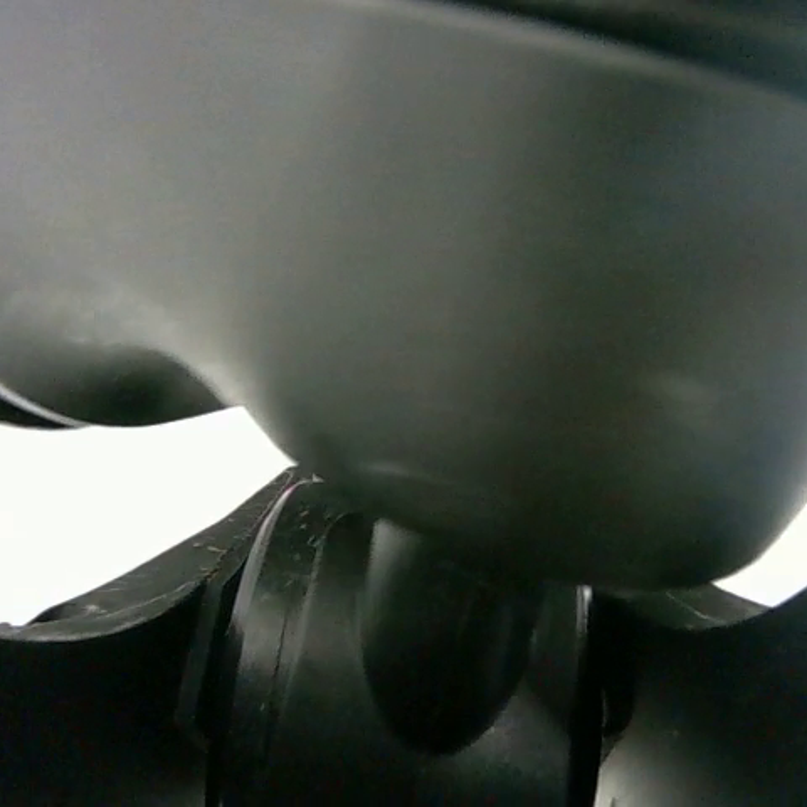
If the items were numbered upward starting from the bottom of the picture, which of the black caster wheel at (427, 631) or the grey rounded shell at (495, 253) gets the larger number? the grey rounded shell
In a top-to-bottom list of what's in the photo, would the grey rounded shell at (495, 253) be placed after the black caster wheel at (427, 631)? no
